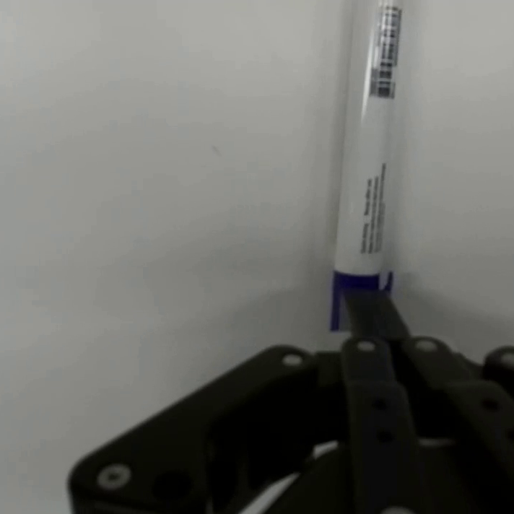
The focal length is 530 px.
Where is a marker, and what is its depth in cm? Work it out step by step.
Pixel: (366, 181)
Edge pixels: (342, 163), (398, 168)
Size in the image = sqrt((398 - 342)**2 + (168 - 163)**2) = 56 px
Physical size ~ 2.0 cm
Distance from the camera = focal length * physical size / size in the image = 530 * 2.0 / 56 = 18.9 cm
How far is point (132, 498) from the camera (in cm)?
8.2
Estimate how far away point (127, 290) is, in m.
0.192
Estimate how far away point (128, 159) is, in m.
0.182
